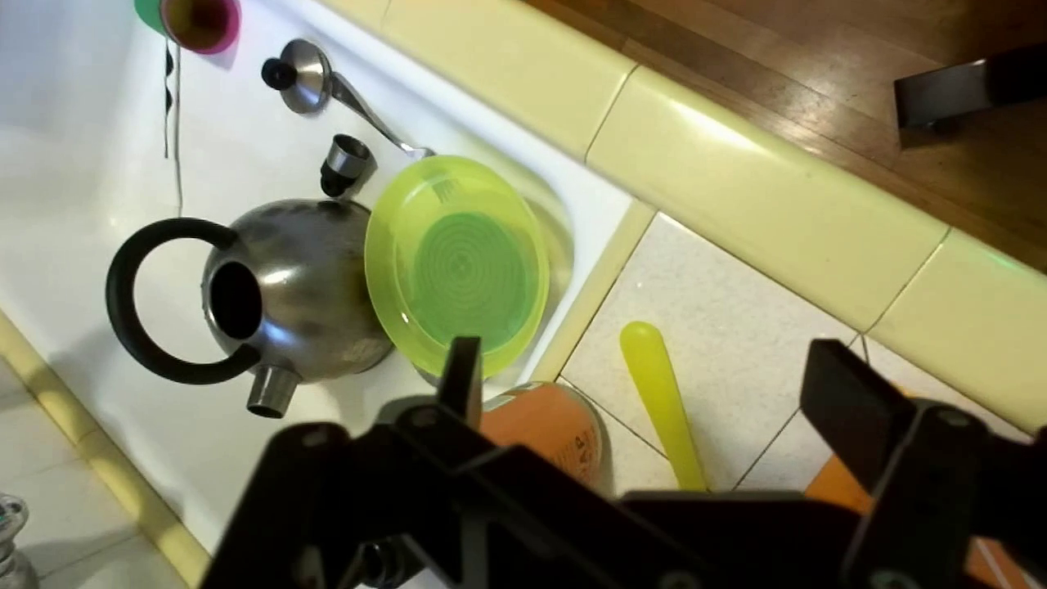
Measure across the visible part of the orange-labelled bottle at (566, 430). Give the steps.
True size ≈ 7.0 cm
Edges: (497, 397), (611, 452)
Apparent size = √((611 − 497)² + (452 − 397)²) = 127 px
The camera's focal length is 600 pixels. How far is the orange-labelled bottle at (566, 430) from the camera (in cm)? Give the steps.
Depth = focal length × true size ÷ apparent size = 600 × 7.0 ÷ 127 = 33.1 cm
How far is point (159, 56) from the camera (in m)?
0.756
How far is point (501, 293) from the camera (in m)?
0.496
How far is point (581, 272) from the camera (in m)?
0.350
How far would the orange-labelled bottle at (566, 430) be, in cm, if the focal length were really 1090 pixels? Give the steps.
Depth = focal length × true size ÷ apparent size = 1090 × 7.0 ÷ 127 = 60.1 cm
